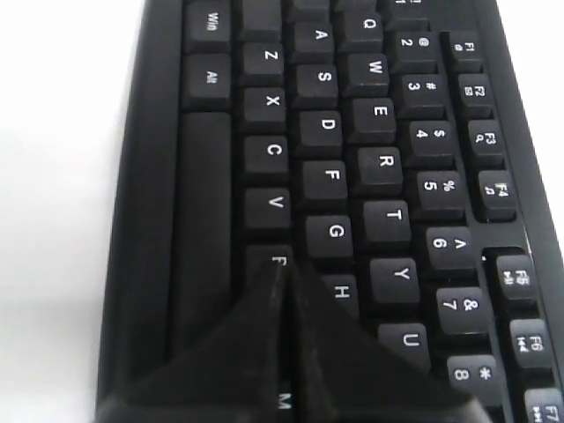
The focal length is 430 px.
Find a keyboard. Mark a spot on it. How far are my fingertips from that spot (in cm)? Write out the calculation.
Where the fingertips would meet: at (287, 315), depth ≈ 12.0 cm
Keyboard: at (326, 132), depth ≈ 14.9 cm
Forward = object depth - fingertip depth = 14.9 - 12.0 = 2.9 cm
Right of the fingertips ≈ 1.4 cm
Down from the fingertips ≈ -5.5 cm
Distance = √(forward² + right² + down²) = √(2.9² + 1.4² + (-5.5)²) = 6.4 cm
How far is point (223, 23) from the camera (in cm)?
16.3
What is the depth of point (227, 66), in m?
0.156
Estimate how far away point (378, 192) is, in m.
0.144
